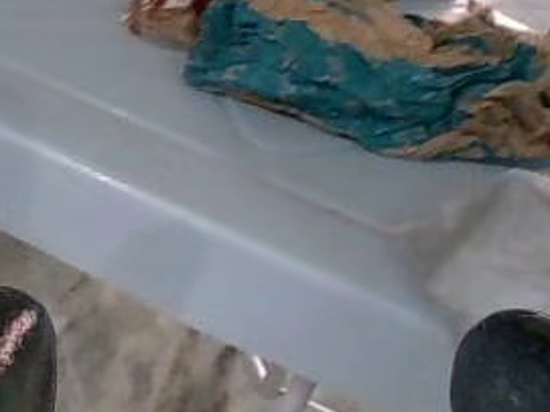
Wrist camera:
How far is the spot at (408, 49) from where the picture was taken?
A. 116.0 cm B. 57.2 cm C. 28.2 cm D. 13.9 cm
C
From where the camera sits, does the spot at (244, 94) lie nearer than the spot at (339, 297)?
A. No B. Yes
A
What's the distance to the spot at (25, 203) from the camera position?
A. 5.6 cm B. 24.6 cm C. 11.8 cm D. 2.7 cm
B
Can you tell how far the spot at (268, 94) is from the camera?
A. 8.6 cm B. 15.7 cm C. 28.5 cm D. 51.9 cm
C
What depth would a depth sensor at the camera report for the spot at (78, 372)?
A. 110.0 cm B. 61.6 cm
A
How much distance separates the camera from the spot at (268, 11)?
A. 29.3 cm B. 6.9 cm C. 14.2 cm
A
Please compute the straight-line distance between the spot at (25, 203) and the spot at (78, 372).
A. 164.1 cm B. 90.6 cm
B
